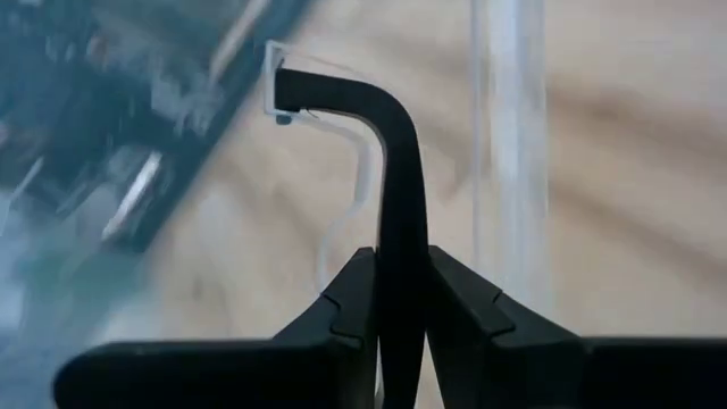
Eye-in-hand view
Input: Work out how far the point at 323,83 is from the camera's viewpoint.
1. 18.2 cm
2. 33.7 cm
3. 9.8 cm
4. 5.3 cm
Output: 3
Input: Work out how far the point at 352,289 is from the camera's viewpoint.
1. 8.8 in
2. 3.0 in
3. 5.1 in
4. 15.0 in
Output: 2
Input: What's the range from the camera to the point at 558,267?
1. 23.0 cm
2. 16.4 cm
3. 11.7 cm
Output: 2
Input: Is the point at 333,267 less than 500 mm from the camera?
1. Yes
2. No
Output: 1
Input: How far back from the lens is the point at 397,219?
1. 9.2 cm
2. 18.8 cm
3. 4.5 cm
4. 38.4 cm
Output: 1
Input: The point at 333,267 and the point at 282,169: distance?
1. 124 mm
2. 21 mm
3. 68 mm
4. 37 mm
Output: 1
